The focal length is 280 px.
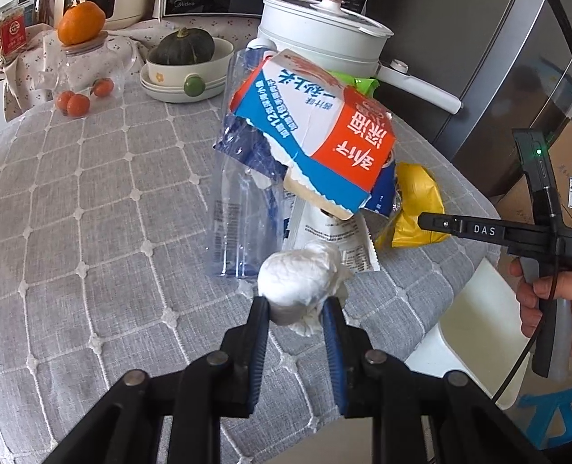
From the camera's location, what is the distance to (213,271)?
232mm

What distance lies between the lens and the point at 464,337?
0.480 m

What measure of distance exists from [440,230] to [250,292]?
0.189 metres

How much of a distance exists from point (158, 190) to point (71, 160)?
152 mm

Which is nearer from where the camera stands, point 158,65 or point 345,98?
point 345,98

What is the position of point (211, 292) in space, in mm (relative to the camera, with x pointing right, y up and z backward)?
(-64, -52, -225)

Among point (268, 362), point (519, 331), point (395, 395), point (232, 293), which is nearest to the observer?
point (395, 395)

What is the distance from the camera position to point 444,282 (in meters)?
0.285

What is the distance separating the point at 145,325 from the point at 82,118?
14.42 inches

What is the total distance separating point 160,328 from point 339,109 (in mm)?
224

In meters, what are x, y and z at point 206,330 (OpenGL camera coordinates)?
(-0.064, -0.078, -0.203)

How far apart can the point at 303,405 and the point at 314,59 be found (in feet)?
1.431

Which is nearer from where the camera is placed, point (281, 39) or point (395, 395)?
point (395, 395)

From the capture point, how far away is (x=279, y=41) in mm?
352

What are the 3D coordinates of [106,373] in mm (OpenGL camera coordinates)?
(-138, -107, -157)

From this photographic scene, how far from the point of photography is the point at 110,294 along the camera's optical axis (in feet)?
0.645

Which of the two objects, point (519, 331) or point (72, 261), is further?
point (519, 331)

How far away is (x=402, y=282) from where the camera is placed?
276mm

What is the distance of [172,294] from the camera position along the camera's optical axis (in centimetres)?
21.5

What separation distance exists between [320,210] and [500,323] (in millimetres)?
484

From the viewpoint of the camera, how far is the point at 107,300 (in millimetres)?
192

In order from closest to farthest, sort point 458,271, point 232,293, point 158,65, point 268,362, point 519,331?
point 268,362 < point 232,293 < point 458,271 < point 158,65 < point 519,331

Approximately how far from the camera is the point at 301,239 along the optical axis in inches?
9.70
